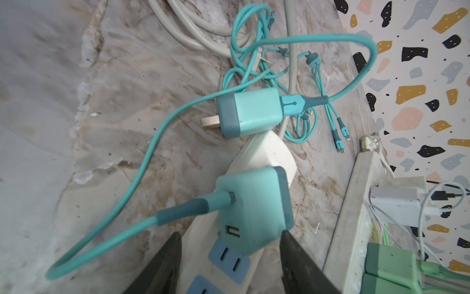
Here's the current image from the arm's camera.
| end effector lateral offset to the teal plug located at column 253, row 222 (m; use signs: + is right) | +0.012 |
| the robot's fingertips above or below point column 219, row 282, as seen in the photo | above |
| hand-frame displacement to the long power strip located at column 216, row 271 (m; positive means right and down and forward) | [-0.010, +0.022, -0.004] |
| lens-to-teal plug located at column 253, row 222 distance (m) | 0.090 |
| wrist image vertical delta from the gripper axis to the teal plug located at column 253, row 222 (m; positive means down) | -0.013 |
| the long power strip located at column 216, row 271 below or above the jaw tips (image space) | below |
